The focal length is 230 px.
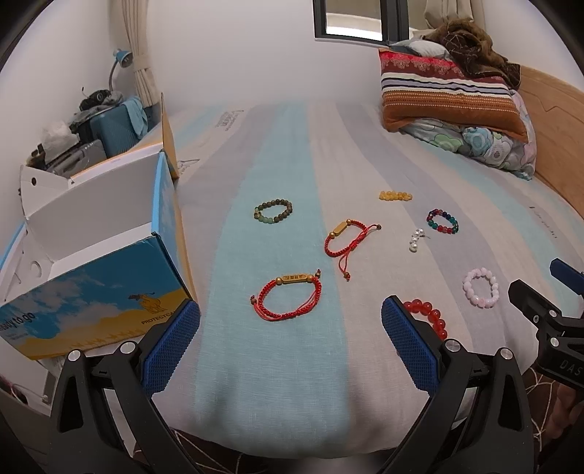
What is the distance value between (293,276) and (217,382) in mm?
143

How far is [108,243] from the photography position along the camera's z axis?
0.307 meters

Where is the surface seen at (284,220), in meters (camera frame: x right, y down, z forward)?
(-0.008, -0.030, 0.333)

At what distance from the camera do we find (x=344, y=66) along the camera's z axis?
0.936 m

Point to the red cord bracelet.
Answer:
[288,297]

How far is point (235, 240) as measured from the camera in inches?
12.03

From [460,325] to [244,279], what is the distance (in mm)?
264

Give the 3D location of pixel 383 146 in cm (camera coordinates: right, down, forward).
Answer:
(30.8, -31.2, 65.5)

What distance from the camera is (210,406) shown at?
0.497 feet

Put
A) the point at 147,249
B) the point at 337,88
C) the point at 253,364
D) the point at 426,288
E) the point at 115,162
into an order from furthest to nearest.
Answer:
the point at 337,88
the point at 115,162
the point at 426,288
the point at 253,364
the point at 147,249

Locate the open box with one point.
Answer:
(98,255)

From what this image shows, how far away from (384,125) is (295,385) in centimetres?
99.2

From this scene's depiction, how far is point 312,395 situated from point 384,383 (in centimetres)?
6.6

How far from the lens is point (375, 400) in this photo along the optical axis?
15.0cm

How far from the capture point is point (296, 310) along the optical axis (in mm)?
222

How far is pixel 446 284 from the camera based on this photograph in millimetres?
233

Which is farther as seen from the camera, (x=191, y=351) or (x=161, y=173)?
(x=161, y=173)

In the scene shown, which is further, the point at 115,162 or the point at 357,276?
the point at 115,162

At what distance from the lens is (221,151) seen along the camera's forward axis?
63.3cm
